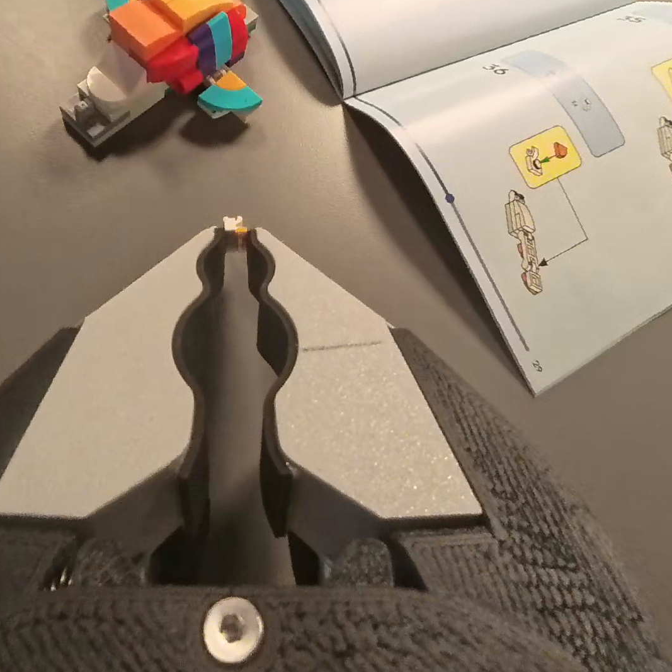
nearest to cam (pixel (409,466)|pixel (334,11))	Pixel (409,466).
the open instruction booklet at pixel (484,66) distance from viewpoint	0.205 m.
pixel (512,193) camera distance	0.187 m.
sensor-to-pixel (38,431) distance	0.070 m.
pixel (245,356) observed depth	0.153 m.
